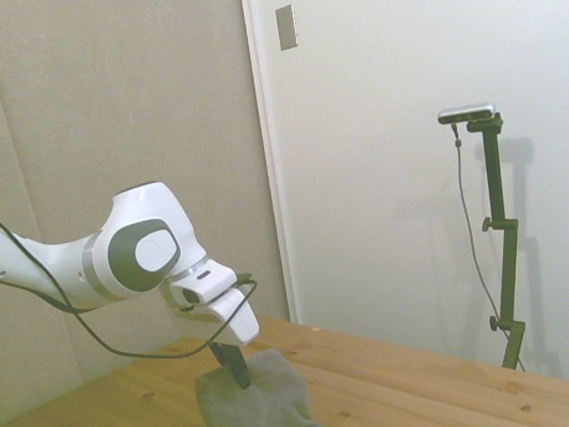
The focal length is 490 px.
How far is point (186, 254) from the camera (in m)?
0.687
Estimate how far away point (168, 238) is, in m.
0.643
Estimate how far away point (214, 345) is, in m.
0.766
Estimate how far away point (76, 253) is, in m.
0.619
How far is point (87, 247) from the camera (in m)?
0.608
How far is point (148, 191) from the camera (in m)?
0.658
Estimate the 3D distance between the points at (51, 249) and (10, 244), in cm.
5.9
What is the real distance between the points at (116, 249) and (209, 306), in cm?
14.7
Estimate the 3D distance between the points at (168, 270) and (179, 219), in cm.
8.4
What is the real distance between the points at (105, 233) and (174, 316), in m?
0.232
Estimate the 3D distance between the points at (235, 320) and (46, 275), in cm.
24.7
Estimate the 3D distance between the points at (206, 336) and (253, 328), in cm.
10.7
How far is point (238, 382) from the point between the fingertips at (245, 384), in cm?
1.6
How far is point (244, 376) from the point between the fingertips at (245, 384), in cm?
1.9
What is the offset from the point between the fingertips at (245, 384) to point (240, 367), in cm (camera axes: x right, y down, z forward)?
-0.5, -3.1, -2.0
